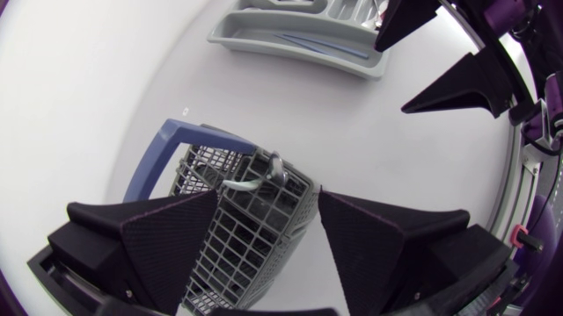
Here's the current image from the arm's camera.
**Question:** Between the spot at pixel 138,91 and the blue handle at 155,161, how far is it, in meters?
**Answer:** 0.603 m

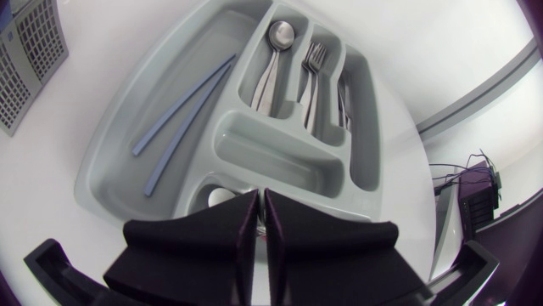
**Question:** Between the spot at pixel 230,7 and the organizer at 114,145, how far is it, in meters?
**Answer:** 0.279 m

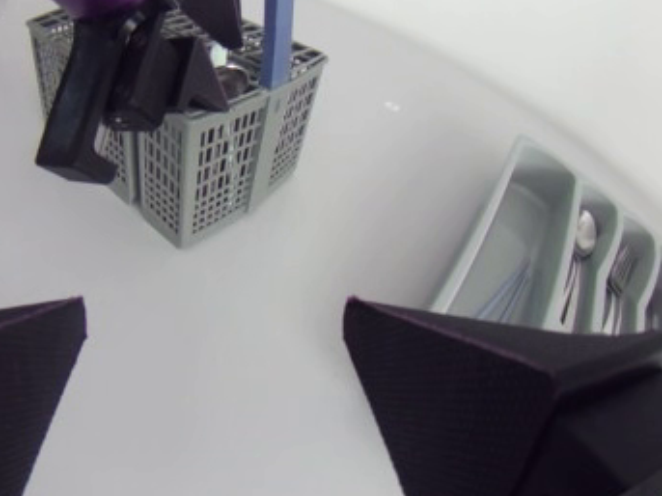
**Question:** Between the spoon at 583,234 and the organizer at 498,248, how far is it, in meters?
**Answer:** 0.122 m

